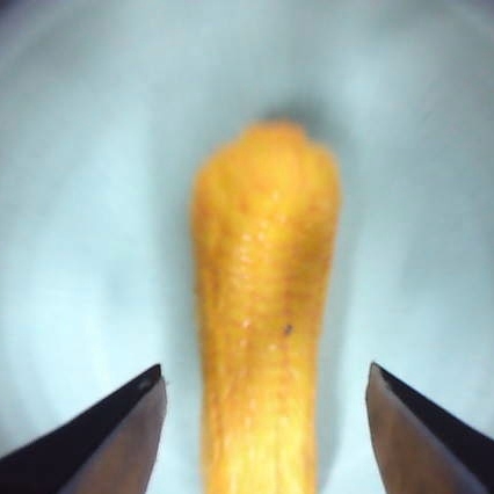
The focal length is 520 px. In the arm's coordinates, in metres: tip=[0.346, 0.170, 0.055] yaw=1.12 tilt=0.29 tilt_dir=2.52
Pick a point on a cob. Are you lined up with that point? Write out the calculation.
Cob: at (264, 348)
Going straight down, the gripper lands at: (266, 372)
Gap right in the image ≈ -0.001 m
Gap up in the image ≈ 0.007 m
Image right, in the arm's axes = (cos(yaw), sin(yaw)) = (cos(1.12), sin(1.12)) = (0.436, 0.900)
Image up, in the arm's axes = (-sin(yaw), cos(yaw)) = (-0.900, 0.436)
Move = gap right × image right + gap up × image up = -0.001 × (0.436, 0.900) + 0.007 × (-0.900, 0.436) = (-0.007, 0.002) m
New position = tip + move = (0.346, 0.170) + (-0.007, 0.002) = (0.339, 0.172) m
Length of the move = √((-0.007)² + 0.002²) = 0.007 m
Lined up (within 0.02 m)? 0.007 < 0.02, so yes
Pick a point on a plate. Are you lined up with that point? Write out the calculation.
Plate: at (26, 256)
Going straight down, the gripper lands at: (266, 372)
Gap right in the image ≈ -0.073 m
Gap up in the image ≈ 0.029 m
Image right, in the arm's axes = (cos(yaw), sin(yaw)) = (cos(1.12), sin(1.12)) = (0.436, 0.900)
Image up, in the arm's axes = (-sin(yaw), cos(yaw)) = (-0.900, 0.436)
Move = gap right × image right + gap up × image up = -0.073 × (0.436, 0.900) + 0.029 × (-0.900, 0.436) = (-0.058, -0.053) m
New position = tip + move = (0.346, 0.170) + (-0.058, -0.053) = (0.288, 0.117) m
Length of the move = √((-0.058)² + (-0.053)²) = 0.079 m
Lined up (within 0.02 m)? 0.079 ≥ 0.02, so no
